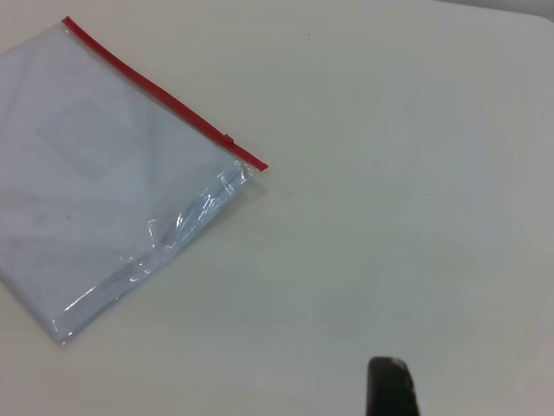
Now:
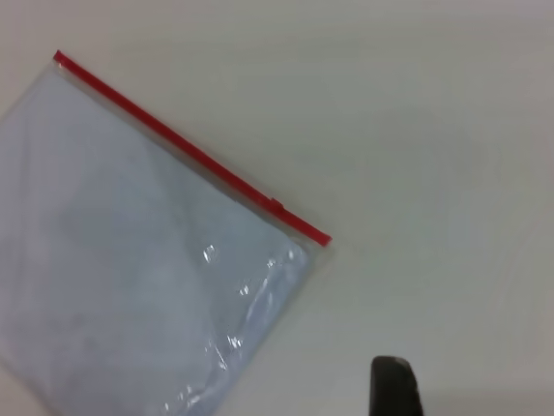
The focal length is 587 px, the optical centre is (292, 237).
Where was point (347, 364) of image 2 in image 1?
[266, 256]
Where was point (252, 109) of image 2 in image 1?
[218, 75]
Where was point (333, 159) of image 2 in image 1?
[277, 116]
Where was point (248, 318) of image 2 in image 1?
[189, 215]
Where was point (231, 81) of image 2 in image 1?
[204, 55]
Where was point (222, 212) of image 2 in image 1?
[181, 139]
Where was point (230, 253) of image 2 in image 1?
[182, 168]
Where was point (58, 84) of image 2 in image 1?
[60, 34]
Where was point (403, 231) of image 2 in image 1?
[325, 171]
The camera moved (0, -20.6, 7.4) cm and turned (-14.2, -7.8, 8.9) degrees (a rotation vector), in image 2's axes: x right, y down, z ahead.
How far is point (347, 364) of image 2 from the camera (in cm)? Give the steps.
Match in image 1: (266, 256)
Lens distortion: small
With the camera's turn undone = (266, 256) rotated by (14.2, 7.8, -8.9) degrees = (338, 106)
Disparity in y = 106 - 364 = -258 px
Pixels from centre = 106 - 237 = -131 px
Depth = (focal length × move down - pixels from centre × move ahead) / disparity = (587 × (-20.6) - (-131) × 7.4) / (-258) = (-12092.2 - (-969.4)) / (-258) = -11122.8 / (-258) = 43.1 cm
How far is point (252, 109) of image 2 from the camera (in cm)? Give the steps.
Match in image 1: (218, 75)
Lens distortion: small
With the camera's turn undone = (218, 75) rotated by (14.2, 7.8, -8.9) degrees = (256, -84)
Disparity in y = -84 - 109 = -193 px
Pixels from centre = -84 - 237 = -321 px
Depth = (focal length × move down - pixels from centre × move ahead) / disparity = (587 × (-20.6) - (-321) × 7.4) / (-193) = (-12092.2 - (-2375.4)) / (-193) = -9716.8 / (-193) = 50.3 cm
